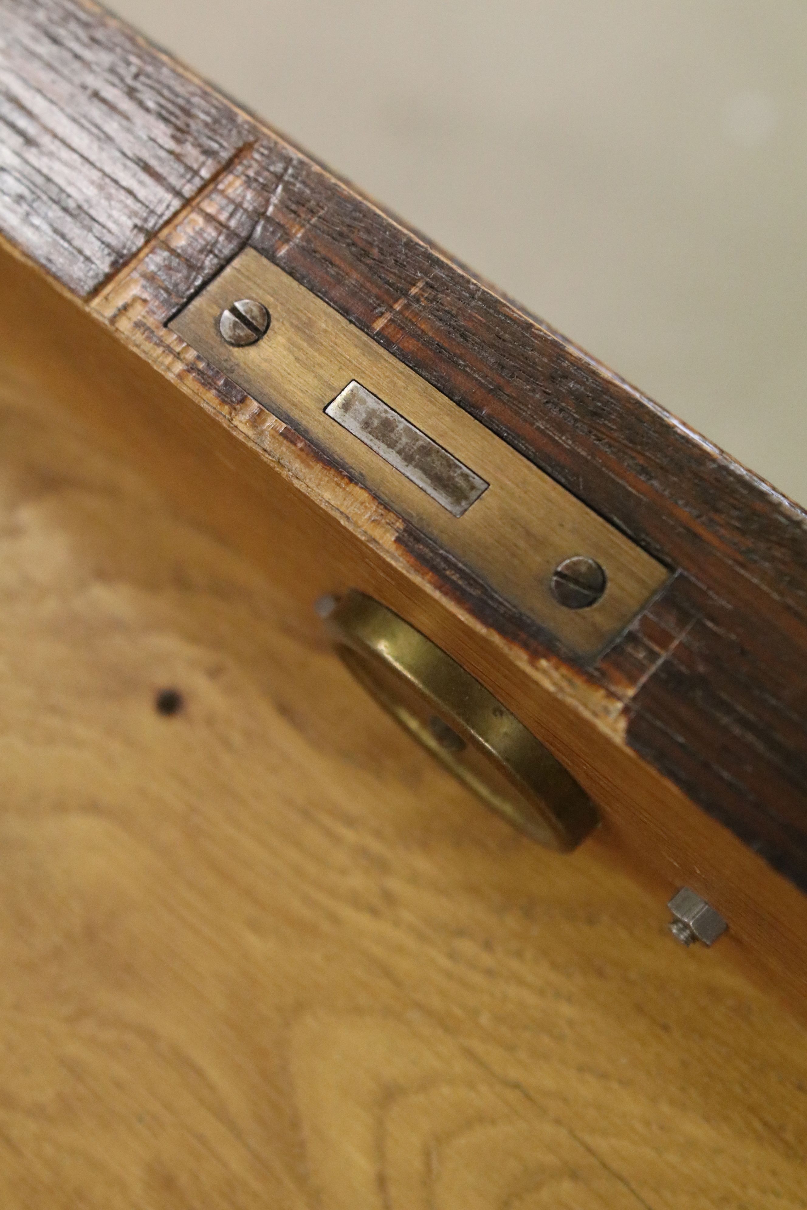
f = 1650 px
Judging by the image, how wide do you think the brass lock plate seen at (420, 452) is, in cm? Just the number.
Answer:
1.4
how long is the thing, the brass lock plate seen at (420, 452)
I need it in cm. Just the number.
Answer:
6.3
